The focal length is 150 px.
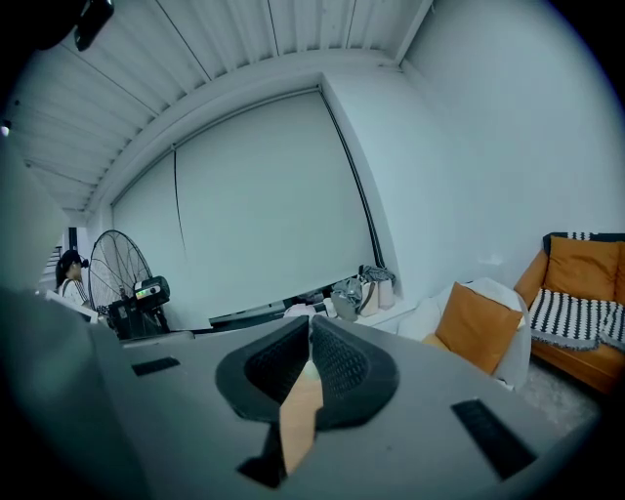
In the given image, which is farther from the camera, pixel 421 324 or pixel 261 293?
pixel 261 293

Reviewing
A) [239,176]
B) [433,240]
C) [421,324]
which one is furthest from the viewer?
[239,176]

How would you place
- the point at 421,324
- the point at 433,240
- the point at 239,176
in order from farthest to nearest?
the point at 239,176
the point at 433,240
the point at 421,324

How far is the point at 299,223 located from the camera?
1122 mm

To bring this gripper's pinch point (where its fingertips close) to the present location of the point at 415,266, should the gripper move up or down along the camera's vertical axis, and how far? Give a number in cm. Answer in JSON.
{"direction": "down", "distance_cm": 6.8}

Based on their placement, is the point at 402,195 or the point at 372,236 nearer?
the point at 402,195

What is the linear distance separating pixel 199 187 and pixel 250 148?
555 mm

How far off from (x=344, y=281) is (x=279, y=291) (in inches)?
20.39

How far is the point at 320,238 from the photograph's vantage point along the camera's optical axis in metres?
1.141

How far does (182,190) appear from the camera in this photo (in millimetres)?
1037

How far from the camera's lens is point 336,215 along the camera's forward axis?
113.4 cm

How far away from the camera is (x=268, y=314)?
4.377ft

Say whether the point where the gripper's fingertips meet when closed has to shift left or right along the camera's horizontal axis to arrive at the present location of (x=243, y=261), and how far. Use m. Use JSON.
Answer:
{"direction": "left", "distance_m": 0.563}

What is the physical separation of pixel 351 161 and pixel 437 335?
140.9cm

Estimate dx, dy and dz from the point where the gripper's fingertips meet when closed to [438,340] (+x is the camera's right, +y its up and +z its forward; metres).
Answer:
(0.751, -0.494, 0.536)

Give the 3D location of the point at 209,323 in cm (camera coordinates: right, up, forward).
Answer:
(-99.3, -70.5, 113.3)

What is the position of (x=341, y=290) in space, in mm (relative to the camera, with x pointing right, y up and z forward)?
(198, -308, 1065)

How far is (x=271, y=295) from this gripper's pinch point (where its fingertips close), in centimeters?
114.3

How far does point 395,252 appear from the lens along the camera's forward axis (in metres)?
0.925

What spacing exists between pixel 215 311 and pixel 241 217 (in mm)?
873

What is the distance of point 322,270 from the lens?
3.808 feet

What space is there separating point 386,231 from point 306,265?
0.643m

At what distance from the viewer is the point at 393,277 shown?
98.5 centimetres

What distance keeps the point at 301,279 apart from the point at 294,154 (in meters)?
1.017

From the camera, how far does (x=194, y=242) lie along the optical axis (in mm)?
1077

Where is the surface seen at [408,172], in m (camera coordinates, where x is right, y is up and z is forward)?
(0.676, 0.553, 0.888)
